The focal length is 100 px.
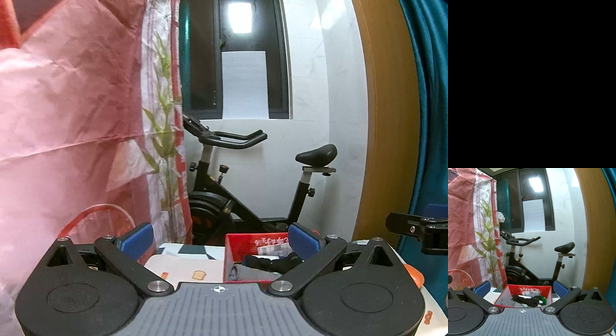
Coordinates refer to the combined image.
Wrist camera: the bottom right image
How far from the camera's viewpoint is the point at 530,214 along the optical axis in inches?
57.40

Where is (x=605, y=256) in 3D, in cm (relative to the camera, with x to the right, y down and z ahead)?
(63.0, 2.5, 64.7)

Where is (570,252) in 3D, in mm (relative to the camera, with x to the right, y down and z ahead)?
(550, 4, 1294)

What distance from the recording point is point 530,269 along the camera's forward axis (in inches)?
57.12

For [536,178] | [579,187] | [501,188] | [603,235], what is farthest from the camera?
[501,188]

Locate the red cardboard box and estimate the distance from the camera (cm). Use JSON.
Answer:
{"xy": [513, 289], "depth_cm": 63.5}

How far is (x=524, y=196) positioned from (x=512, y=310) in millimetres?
1688

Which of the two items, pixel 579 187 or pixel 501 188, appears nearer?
pixel 579 187

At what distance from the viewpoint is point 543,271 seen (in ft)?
4.644

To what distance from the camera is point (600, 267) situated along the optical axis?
677 millimetres

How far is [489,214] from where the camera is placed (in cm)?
84.7

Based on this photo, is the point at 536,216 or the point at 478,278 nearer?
the point at 478,278

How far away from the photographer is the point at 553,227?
1401mm

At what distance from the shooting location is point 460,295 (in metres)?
0.068

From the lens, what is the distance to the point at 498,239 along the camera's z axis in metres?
1.004

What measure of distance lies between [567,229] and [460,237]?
1233mm

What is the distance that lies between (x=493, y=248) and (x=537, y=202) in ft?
3.366

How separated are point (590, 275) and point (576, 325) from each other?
0.838 meters
